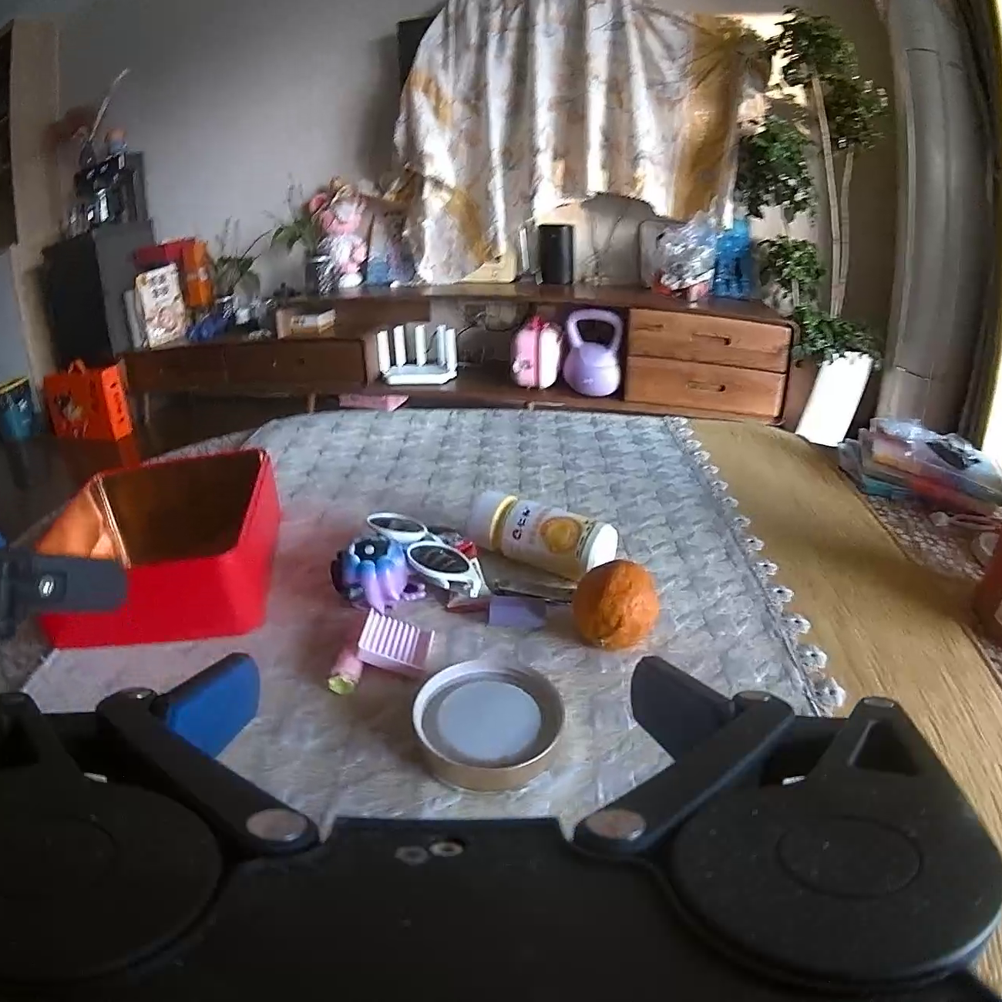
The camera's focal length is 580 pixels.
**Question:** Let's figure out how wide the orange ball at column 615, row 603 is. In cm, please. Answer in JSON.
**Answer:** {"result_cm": 5.4}

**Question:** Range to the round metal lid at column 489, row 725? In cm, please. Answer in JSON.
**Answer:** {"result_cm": 27.7}

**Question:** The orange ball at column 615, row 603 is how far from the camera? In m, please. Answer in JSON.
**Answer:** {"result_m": 0.318}

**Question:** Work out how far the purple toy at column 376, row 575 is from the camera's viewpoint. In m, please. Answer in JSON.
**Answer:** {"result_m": 0.361}

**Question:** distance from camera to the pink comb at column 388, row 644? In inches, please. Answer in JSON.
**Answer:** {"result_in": 13.4}

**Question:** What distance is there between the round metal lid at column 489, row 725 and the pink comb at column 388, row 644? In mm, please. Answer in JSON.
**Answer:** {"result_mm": 91}

